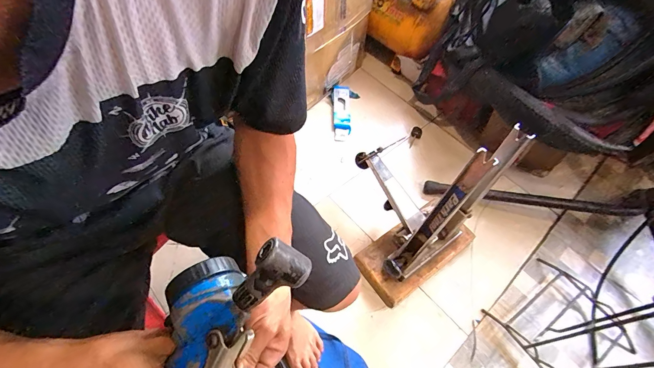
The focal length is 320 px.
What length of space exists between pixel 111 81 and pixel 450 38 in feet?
4.155

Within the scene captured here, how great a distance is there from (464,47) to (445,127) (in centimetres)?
31.1

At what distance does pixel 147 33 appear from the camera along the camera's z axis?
0.210 m

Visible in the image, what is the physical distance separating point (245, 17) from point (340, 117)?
43.26 inches

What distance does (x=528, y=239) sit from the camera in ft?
3.555

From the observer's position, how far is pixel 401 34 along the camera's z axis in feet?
4.464

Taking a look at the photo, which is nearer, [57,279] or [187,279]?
[187,279]

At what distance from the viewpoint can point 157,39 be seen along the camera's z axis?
216 millimetres

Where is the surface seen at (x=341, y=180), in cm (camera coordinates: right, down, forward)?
(5.4, -1.2, 117.6)

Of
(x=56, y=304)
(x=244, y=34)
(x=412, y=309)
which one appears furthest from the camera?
(x=412, y=309)

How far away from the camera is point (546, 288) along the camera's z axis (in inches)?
39.49

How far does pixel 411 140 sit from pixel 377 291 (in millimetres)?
630

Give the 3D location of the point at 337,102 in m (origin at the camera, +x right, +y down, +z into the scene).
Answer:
(0.044, -0.338, 1.345)

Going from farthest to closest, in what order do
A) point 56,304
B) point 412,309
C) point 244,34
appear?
point 412,309, point 56,304, point 244,34

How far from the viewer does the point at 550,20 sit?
94.9cm

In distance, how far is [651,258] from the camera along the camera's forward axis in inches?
40.27

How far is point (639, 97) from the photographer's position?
1001 mm

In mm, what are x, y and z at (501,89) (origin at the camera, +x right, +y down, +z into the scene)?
(600, -324, 1109)

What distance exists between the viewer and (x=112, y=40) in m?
0.199

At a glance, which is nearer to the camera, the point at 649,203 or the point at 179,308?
the point at 179,308

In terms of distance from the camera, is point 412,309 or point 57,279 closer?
point 57,279

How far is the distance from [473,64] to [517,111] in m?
0.234

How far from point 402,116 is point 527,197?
1.846 feet
